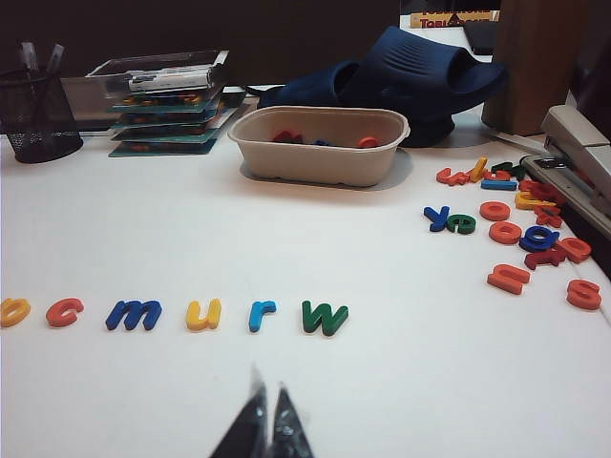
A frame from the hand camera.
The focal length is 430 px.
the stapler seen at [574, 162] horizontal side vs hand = right
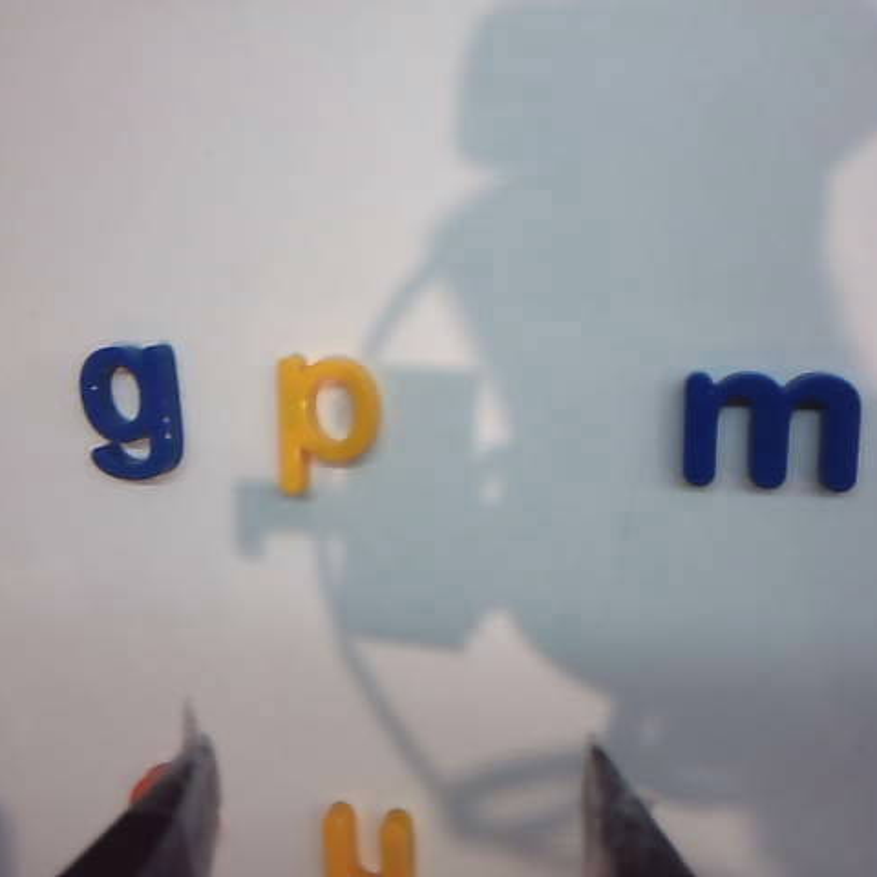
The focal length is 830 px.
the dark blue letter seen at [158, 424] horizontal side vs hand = left
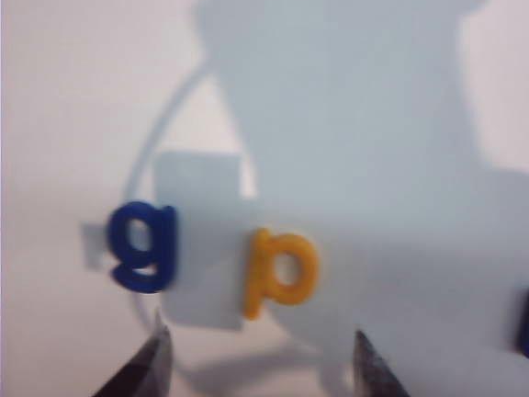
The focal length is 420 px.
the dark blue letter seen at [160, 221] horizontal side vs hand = left
